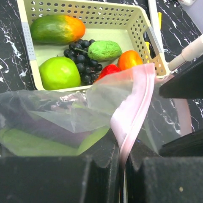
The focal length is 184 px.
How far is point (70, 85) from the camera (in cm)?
34.2
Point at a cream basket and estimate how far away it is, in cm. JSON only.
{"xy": [29, 40], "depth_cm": 31.9}
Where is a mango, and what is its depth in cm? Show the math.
Location: (56, 28)
Edge pixels: (57, 14), (57, 44)
Apparent size = 44 - 14 = 30 px
Actual size ≈ 6.4 cm
Depth = focal length × actual size / apparent size = 184 × 6.4 / 30 = 39.3 cm
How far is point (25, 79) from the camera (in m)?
0.37
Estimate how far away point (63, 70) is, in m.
0.34
